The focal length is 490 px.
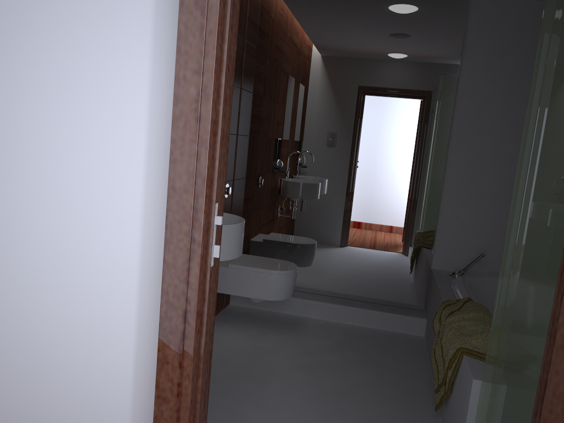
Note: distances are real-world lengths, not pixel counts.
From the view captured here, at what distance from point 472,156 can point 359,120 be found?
2.71 feet

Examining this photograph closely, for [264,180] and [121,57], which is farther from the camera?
[264,180]

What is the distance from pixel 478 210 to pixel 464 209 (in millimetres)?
96

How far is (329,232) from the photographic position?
365 cm

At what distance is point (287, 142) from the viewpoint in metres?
3.63

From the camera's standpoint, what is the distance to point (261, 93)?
363cm

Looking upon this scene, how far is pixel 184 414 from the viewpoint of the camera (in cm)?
105

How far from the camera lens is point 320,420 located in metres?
2.27

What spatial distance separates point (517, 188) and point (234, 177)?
2.10m

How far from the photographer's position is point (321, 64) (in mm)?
3512

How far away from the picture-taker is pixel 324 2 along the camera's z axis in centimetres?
346

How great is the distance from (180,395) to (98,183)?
493mm

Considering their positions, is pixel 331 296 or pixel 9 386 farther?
pixel 331 296

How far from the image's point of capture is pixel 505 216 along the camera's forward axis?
3.40 meters

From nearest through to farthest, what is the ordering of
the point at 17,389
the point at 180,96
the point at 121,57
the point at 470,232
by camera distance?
the point at 180,96 → the point at 121,57 → the point at 17,389 → the point at 470,232

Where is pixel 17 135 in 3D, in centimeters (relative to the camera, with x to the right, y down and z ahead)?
(-60, -17, 111)

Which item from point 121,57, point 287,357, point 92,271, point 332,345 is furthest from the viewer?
point 332,345

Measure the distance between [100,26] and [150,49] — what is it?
12cm

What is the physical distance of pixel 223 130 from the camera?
100 centimetres

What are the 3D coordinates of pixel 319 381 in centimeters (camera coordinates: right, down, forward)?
(20, 92, 264)

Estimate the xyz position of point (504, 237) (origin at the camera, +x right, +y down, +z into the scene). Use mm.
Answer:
(1556, 183, 3420)

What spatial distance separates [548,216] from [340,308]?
7.40 ft

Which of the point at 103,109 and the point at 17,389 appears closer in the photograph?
the point at 103,109
